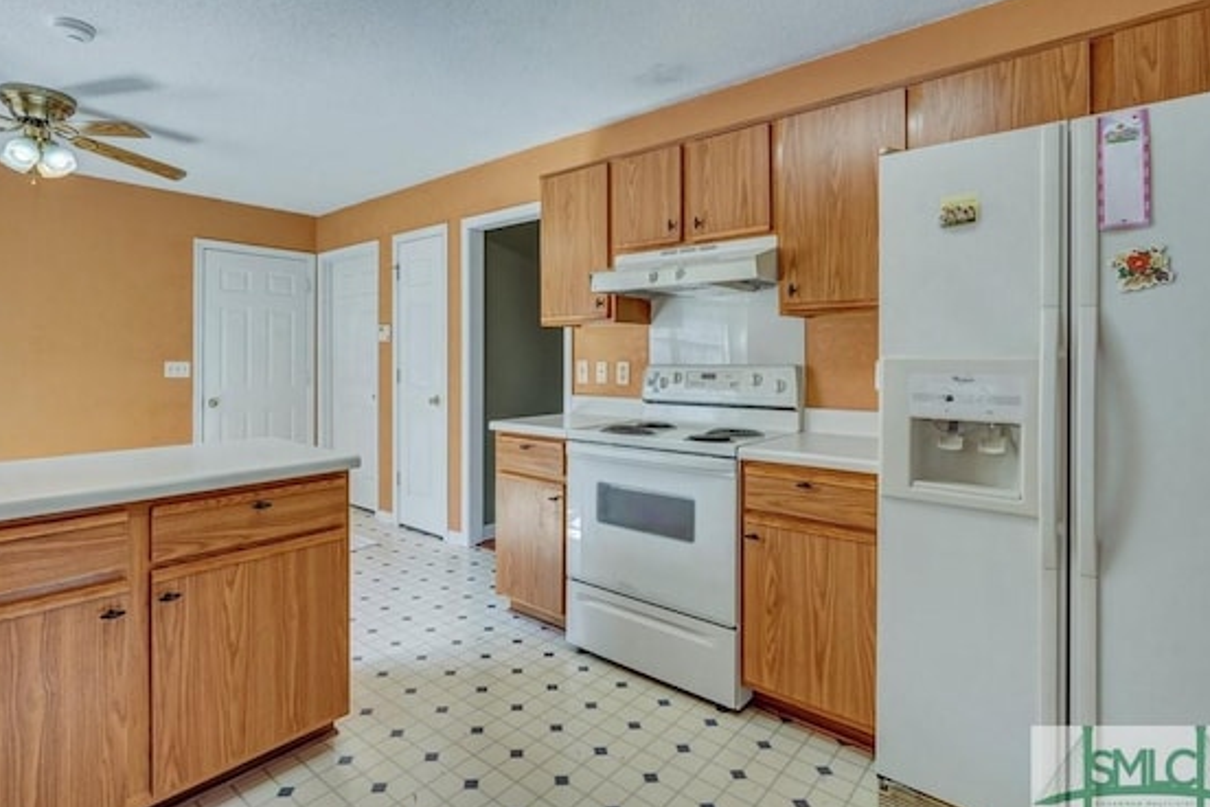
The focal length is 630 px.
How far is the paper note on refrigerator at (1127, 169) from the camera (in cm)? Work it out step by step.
Opposite edges: (1124, 110), (1125, 230)
Actual size ≈ 26.2 cm
Size in pixels = √((1125 − 1124)² + (230 − 110)²) = 120 px
Depth = focal length × actual size ÷ size in pixels = 630 × 26.2 ÷ 120 = 137.6 cm
